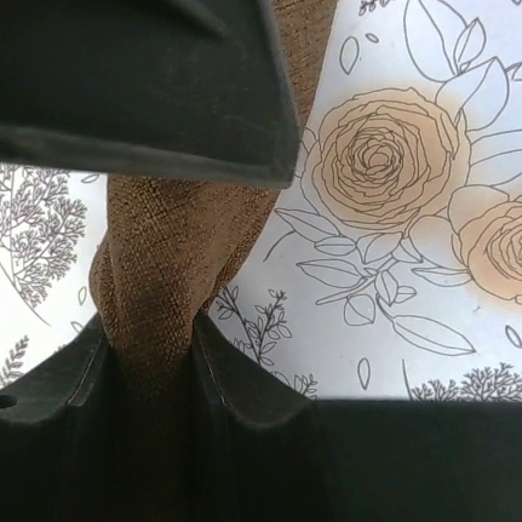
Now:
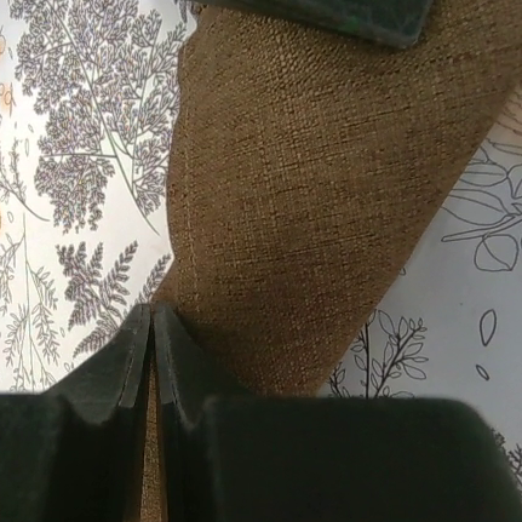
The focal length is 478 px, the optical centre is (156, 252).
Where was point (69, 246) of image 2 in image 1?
out of view
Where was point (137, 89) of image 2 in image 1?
[5, 180]
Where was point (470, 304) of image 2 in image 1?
[348, 355]
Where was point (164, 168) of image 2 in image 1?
[47, 260]
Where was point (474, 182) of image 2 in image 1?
[332, 252]
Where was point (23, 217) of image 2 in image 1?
out of view
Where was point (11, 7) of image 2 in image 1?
out of view
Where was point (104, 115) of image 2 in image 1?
out of view
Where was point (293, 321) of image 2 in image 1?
hidden
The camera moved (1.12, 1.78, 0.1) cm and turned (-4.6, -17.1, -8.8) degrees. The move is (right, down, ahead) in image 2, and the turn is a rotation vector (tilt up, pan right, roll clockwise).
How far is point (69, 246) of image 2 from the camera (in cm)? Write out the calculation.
Match in image 1: out of view, so can't triangulate
Depth by eye ≈ 22.2 cm
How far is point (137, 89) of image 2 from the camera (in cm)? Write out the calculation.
Match in image 1: (5, 180)
Lens distortion: small
Corrected for the turn = (5, 180) rotated by (4.6, 17.1, 8.8) degrees = (166, 133)
Shift in y = 133 - 89 = 44 px
Pixels from centre = 133 - 252 = -119 px
Depth = (focal length × move down - pixels from centre × move ahead) / shift = (478 × 1.78 - (-119) × 0.1) / 44 = (850.84 - (-11.9)) / 44 = 862.74 / 44 = 19.6 cm
